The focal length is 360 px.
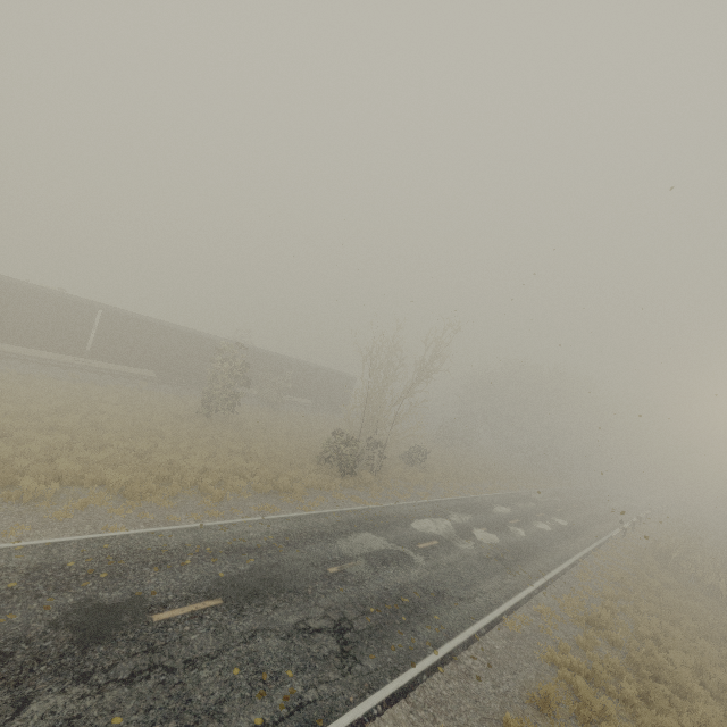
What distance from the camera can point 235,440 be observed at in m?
21.9

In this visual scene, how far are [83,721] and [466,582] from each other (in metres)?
11.6

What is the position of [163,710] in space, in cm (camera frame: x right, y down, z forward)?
(-331, 573, 600)

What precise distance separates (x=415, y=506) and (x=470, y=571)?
240 inches

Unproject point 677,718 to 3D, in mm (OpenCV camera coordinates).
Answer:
(8580, 9697, 9930)

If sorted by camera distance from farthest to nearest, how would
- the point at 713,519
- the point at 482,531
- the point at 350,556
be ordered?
1. the point at 713,519
2. the point at 482,531
3. the point at 350,556

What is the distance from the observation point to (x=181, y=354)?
97.2 ft

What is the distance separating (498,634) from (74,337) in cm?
2887

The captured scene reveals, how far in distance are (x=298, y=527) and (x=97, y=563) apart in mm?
6410

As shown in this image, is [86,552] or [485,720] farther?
[86,552]

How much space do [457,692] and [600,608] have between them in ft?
28.3

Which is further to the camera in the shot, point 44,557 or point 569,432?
point 569,432

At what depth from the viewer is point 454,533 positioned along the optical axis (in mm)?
17719

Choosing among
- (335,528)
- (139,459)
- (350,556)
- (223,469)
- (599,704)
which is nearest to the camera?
(599,704)

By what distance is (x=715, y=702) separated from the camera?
10953mm

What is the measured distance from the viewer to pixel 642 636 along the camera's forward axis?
1369 centimetres

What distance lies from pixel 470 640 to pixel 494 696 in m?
1.65

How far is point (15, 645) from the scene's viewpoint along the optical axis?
6.26 m

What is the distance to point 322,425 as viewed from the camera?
34219mm

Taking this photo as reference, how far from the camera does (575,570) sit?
18406mm

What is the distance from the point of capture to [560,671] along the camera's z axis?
10141 millimetres

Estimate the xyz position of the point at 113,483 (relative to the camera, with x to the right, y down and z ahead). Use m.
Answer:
(-8.61, 4.12, 12.50)

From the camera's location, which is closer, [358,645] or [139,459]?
[358,645]
